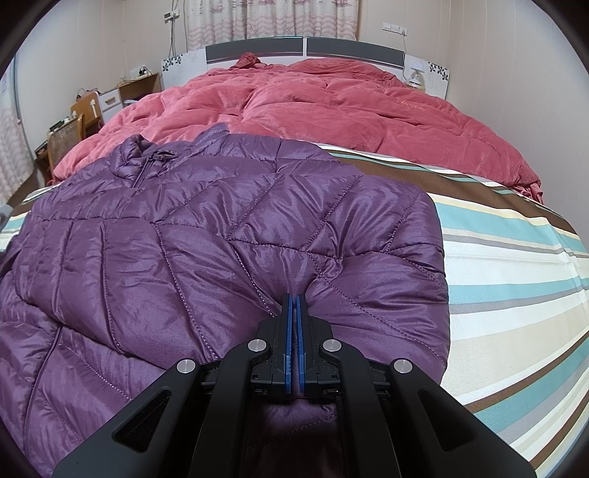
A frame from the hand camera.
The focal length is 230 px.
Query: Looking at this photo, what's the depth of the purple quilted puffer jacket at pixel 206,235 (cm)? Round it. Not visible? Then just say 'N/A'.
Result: 13 cm.
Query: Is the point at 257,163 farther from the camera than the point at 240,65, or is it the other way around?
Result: The point at 240,65.
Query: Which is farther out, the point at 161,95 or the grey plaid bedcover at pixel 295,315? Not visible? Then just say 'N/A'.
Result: N/A
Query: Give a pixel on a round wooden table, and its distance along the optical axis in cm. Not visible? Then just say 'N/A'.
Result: N/A
